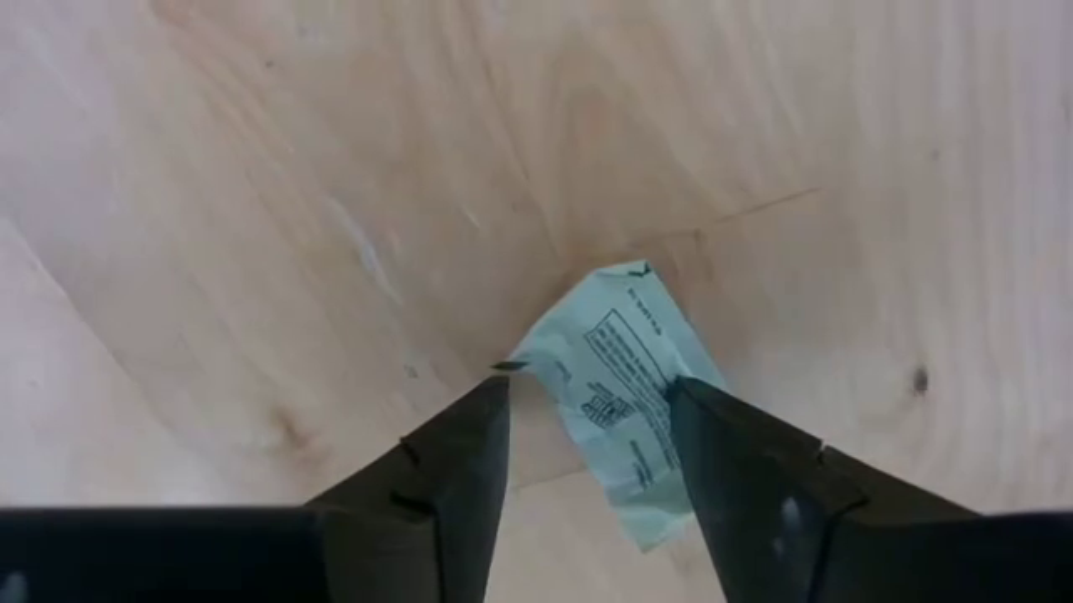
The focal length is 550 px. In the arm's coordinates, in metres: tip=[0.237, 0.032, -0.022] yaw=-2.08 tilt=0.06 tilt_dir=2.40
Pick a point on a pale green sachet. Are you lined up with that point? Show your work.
Pale green sachet: at (634, 411)
Going straight down, the gripper lands at: (593, 396)
Offset right in the picture: about 0.008 m
Offset up in the picture: about 0.001 m
Picture right, in the arm's axes = (cos(yaw), sin(yaw)) = (cos(-2.08), sin(-2.08)) = (-0.487, -0.873)
Picture up, in the arm's axes = (-sin(yaw), cos(yaw)) = (0.873, -0.487)
Move = offset right * picture right + offset up * picture up = 0.008 * (-0.487, -0.873) + 0.001 * (0.873, -0.487) = (-0.003, -0.007) m
Target = tip + move = (0.237, 0.032) + (-0.003, -0.007) = (0.234, 0.025) m
Length of the move = sqrt((-0.003)^2 + (-0.007)^2) = 0.008 m
Lined up (within 0.02 m)? 0.008 < 0.02, so yes
